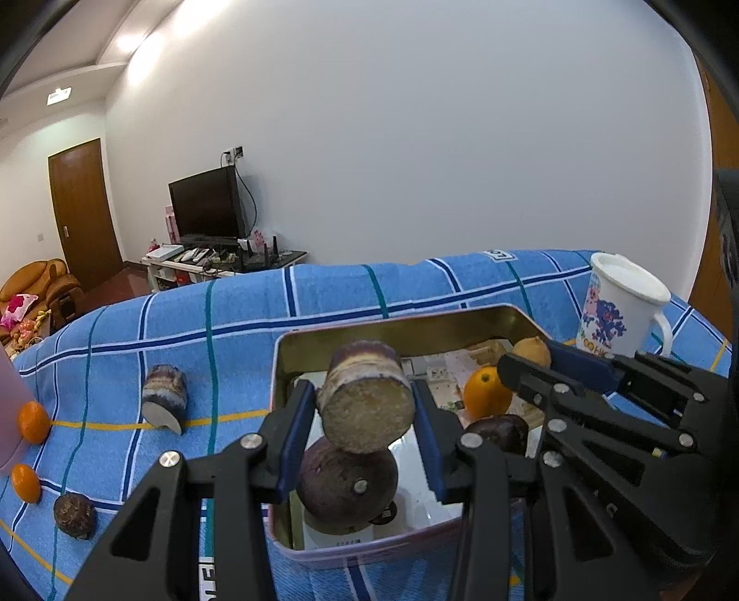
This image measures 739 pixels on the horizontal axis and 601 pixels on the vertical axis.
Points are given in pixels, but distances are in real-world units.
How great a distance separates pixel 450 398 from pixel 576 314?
206 mm

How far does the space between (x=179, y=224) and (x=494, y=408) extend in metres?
2.25

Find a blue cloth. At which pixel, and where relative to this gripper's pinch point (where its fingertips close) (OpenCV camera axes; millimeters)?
[323, 296], offset (-32, -52, 114)

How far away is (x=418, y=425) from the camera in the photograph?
0.317 feet

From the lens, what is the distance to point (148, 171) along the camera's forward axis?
187.2 centimetres

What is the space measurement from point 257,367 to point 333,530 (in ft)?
0.47

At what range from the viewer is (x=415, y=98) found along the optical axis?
0.88 meters

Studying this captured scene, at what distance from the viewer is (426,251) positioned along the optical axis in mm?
1218

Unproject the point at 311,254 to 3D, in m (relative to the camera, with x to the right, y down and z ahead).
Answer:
(-0.273, -0.340, 1.508)

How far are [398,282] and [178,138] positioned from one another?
2354 millimetres

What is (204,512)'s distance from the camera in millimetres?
123

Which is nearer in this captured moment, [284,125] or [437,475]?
[437,475]

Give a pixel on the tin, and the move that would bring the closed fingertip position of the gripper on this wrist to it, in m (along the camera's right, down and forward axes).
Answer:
(406,324), offset (0.035, -0.029, 0.085)

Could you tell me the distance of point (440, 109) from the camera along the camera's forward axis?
34.19 inches

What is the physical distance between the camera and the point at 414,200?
112.3 cm

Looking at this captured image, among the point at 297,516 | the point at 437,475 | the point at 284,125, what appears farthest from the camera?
the point at 284,125

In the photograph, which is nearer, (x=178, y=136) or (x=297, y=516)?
(x=297, y=516)

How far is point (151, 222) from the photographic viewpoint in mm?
2191

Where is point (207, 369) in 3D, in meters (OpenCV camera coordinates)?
(-0.132, 0.045, 0.214)

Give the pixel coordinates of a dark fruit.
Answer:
(74, 515)

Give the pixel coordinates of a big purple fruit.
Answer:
(346, 481)
